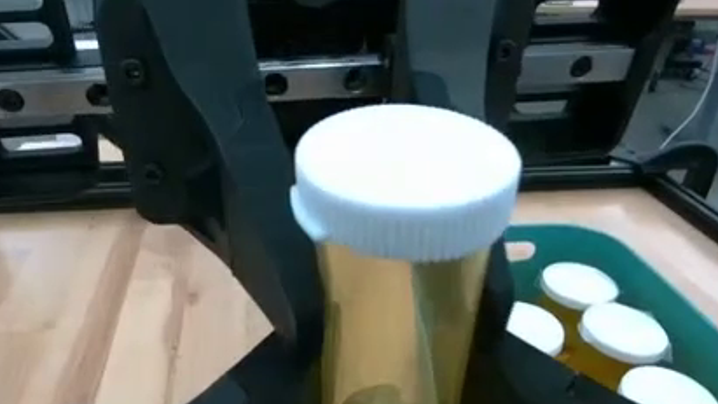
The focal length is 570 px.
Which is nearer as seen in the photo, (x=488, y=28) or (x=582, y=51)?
(x=488, y=28)

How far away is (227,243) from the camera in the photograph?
10.1cm

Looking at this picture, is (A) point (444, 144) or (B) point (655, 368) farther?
(B) point (655, 368)

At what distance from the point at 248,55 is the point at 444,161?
0.057 m

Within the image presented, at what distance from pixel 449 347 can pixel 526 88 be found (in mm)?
102

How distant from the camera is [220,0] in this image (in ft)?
0.356

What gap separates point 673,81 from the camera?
407.3 centimetres

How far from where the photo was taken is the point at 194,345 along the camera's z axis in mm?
386

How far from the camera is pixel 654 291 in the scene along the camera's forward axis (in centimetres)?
34.8

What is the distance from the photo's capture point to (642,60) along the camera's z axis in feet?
0.503

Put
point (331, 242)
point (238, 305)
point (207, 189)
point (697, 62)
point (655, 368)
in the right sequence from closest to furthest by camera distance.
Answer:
point (331, 242), point (207, 189), point (655, 368), point (238, 305), point (697, 62)

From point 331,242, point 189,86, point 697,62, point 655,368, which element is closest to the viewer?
point 331,242

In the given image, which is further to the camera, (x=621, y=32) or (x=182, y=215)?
(x=621, y=32)

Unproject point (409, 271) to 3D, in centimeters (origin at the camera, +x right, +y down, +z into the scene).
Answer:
(0.5, 0.8, 6.2)

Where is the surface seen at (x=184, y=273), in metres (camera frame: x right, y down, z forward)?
(-0.147, 0.060, 0.461)

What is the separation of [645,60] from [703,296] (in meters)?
0.395

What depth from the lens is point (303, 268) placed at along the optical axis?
0.268ft

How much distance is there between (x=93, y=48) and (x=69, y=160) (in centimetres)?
3.1

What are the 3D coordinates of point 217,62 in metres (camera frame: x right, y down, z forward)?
(-0.027, -0.026, 0.105)

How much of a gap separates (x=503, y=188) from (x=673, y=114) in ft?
12.897

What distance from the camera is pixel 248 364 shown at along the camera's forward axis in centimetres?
7.5

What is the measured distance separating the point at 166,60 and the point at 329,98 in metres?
0.049

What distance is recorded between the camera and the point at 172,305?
42.3 cm
